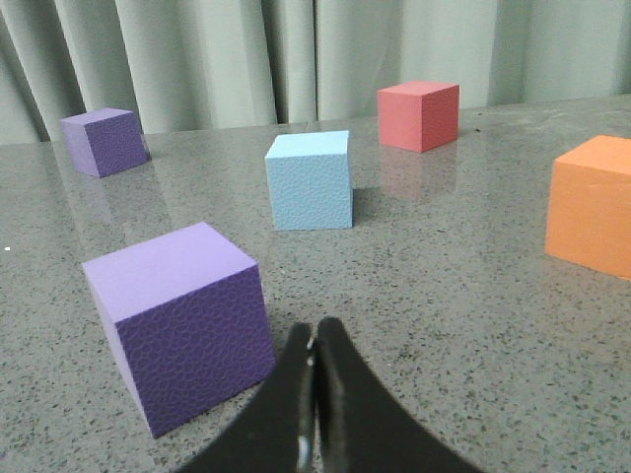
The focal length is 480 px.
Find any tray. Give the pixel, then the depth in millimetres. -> I can't see the tray here.
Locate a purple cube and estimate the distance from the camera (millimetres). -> column 182, row 324, 195mm
